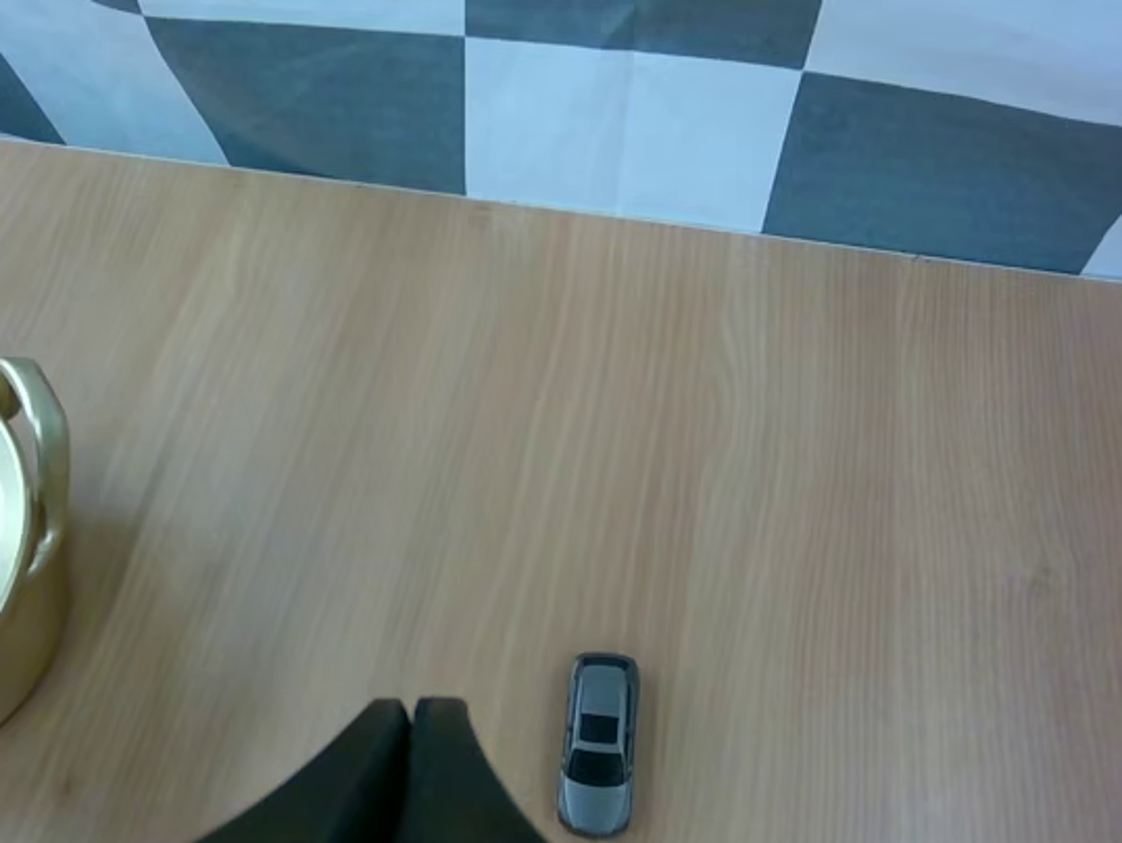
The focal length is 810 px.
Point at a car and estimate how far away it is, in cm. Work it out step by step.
Position in the image: (595, 791)
Opposite edges: (593, 835), (603, 654)
Apparent size = √((603 - 593)² + (835 - 654)²) = 181 px
Physical size ≈ 6.5 cm
Depth = focal length · physical size / apparent size = 810 · 6.5 / 181 = 29.1 cm
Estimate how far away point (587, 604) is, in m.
0.336
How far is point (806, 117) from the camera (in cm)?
36.7
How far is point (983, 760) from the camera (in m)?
0.304
